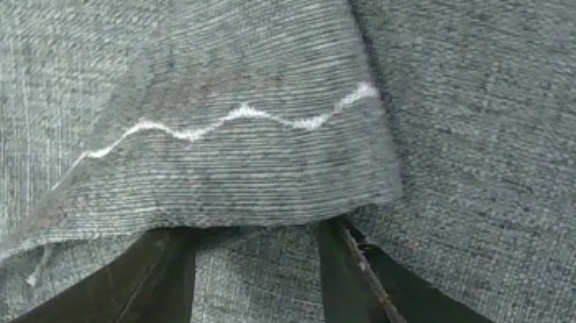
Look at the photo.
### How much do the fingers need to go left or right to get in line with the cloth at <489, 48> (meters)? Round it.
0.04 m to the right

